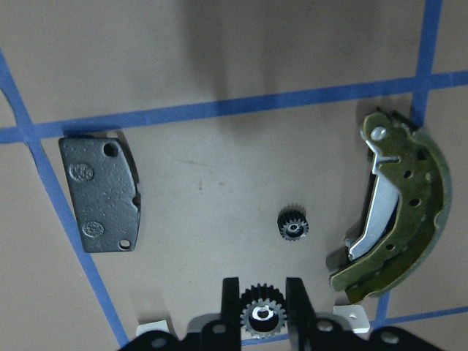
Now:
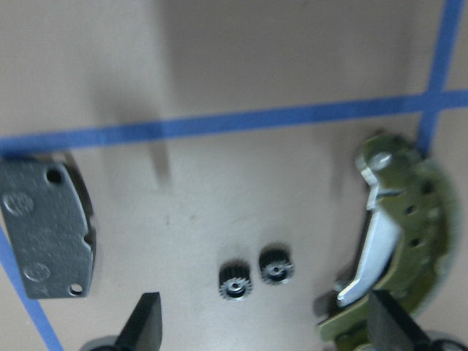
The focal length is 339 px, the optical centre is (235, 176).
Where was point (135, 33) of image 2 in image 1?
out of view
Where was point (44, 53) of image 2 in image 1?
out of view
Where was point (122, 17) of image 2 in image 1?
out of view
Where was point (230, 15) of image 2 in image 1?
out of view
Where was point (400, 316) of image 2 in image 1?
on the gripper
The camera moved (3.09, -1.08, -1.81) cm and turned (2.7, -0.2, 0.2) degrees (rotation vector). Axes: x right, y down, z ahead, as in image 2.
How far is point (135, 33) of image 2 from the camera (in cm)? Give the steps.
Match in image 1: out of view, so can't triangulate
Depth ≈ 14.6 cm
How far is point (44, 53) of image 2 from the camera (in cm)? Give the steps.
Match in image 1: out of view, so can't triangulate
Depth ≈ 14.6 cm
